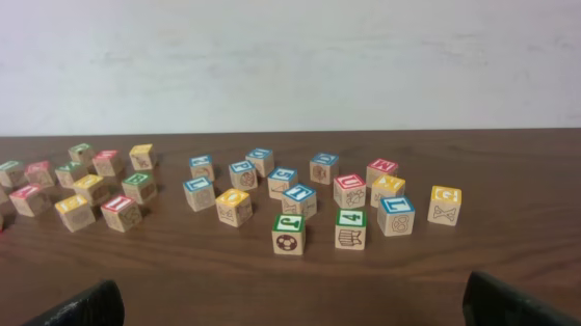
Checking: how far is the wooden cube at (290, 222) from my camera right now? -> Somewhere near 13.7 inches.
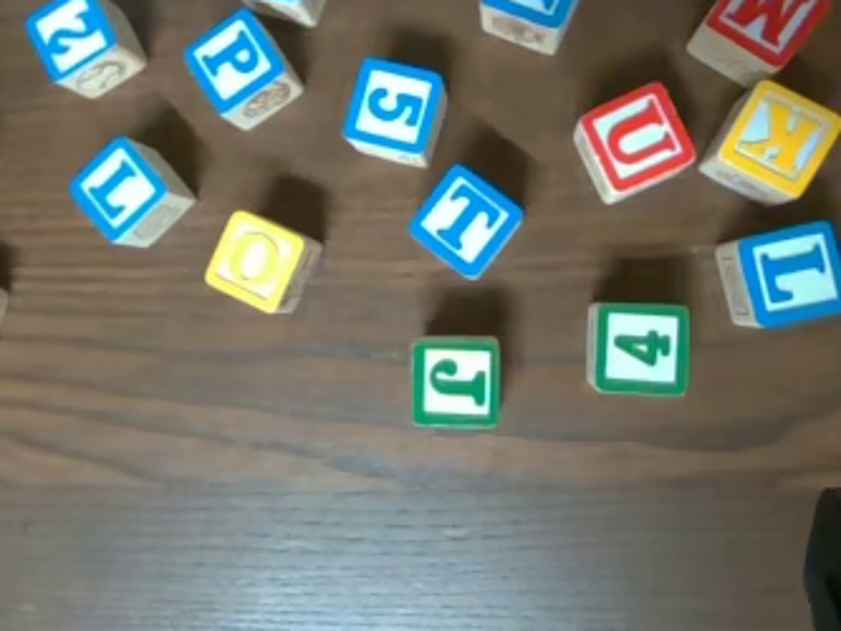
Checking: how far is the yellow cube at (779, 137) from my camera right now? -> Somewhere near 10.7 inches.
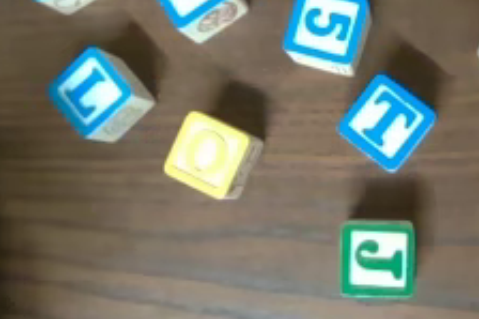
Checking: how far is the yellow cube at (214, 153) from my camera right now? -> Somewhere near 11.7 inches.
